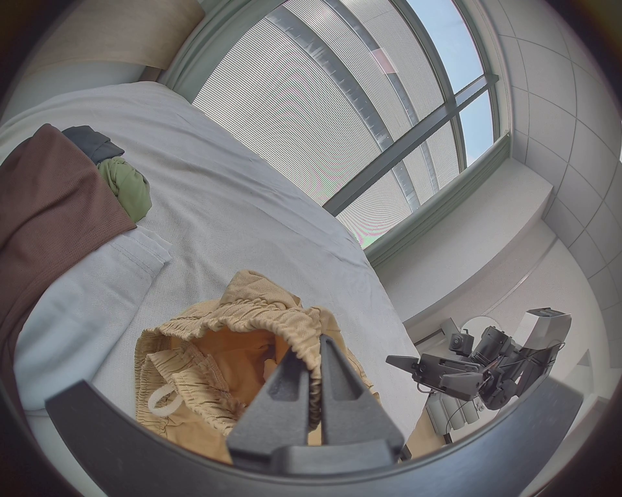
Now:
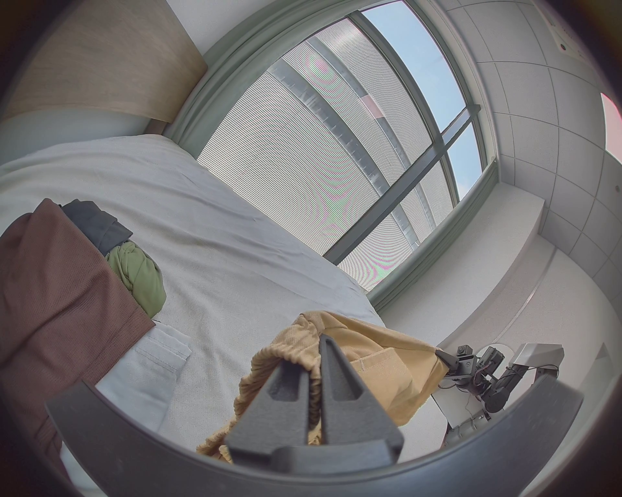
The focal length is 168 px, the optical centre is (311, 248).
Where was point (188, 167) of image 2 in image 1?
[182, 109]
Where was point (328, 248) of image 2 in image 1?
[327, 199]
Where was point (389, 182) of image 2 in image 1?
[393, 138]
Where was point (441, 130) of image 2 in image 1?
[455, 92]
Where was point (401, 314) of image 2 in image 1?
[394, 275]
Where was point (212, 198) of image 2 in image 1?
[206, 136]
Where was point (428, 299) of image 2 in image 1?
[423, 262]
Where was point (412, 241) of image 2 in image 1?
[412, 202]
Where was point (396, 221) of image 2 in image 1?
[397, 178]
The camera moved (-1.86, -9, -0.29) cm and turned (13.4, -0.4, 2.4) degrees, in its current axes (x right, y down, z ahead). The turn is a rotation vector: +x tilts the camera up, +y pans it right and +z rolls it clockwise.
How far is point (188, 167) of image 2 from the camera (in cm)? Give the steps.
Match in image 1: (182, 109)
Lens distortion: too large to triangulate
Estimated depth ≈ 65.9 cm
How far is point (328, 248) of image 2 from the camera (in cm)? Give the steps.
Match in image 1: (327, 199)
Lens distortion: small
Without the rotation = (327, 199) rotated by (-13.4, 0.4, -2.4) degrees = (326, 239)
Disparity in y = 239 - 248 = -9 px, too small to triangulate
Estimated depth ≈ 160.1 cm
